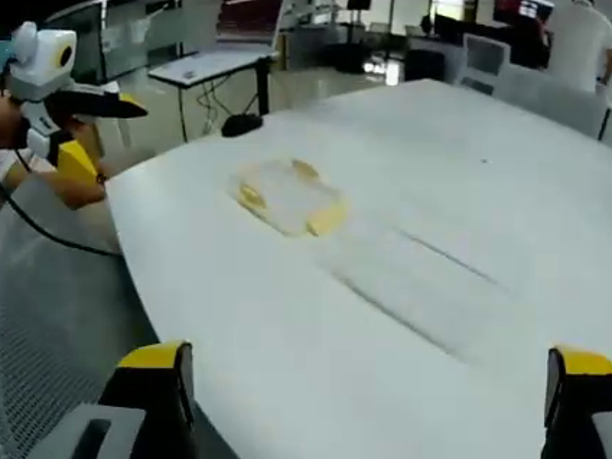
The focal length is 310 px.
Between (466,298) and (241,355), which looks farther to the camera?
(466,298)

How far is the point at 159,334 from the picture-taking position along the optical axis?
0.272m

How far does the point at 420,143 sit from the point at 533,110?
0.677m

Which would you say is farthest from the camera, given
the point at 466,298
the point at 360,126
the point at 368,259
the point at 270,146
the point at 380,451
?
the point at 360,126

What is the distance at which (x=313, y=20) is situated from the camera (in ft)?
15.297

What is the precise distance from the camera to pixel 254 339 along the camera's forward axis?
0.265 meters

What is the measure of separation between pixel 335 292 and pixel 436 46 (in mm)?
4767

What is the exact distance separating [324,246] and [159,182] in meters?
0.339

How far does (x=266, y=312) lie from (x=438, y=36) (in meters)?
4.977

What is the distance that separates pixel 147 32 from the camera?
4.033 meters

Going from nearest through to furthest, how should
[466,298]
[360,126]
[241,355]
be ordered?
[241,355] → [466,298] → [360,126]

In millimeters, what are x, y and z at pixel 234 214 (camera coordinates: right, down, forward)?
(-99, -20, 413)

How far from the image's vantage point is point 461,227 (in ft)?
1.185

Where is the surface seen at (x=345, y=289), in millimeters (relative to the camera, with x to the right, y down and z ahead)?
(39, 61, 303)

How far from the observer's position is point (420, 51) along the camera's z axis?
12.552 ft

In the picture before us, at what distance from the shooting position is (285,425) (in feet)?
0.663

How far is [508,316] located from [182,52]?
232.03 inches

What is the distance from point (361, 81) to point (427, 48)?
1247 mm

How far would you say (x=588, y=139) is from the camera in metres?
0.638

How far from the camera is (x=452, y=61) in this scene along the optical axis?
3.514m

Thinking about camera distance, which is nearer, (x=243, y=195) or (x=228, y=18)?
(x=243, y=195)

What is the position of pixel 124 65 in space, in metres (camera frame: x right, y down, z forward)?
(-3.328, -2.711, 4.097)
